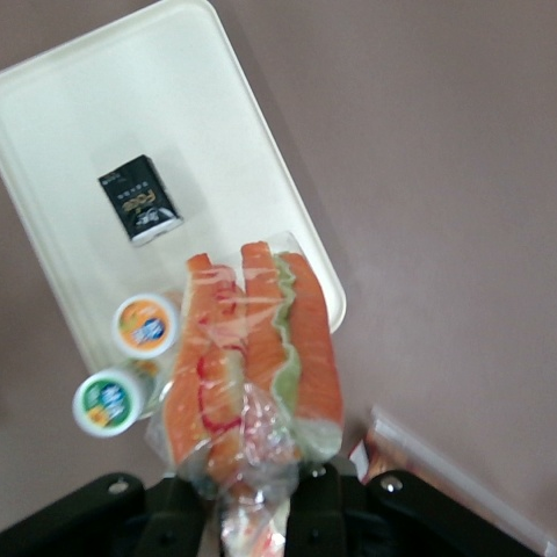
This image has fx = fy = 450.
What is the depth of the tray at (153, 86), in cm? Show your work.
Actual size ≈ 26.8 cm
Edges: (39, 258), (277, 151)
Apparent size = √((277 − 39)² + (258 − 151)²) = 261 px
Distance from the camera = focal length × actual size / apparent size = 450 × 26.8 / 261 = 46.2 cm
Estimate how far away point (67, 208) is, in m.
0.457
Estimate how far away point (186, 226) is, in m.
0.458
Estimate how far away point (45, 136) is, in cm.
45.7
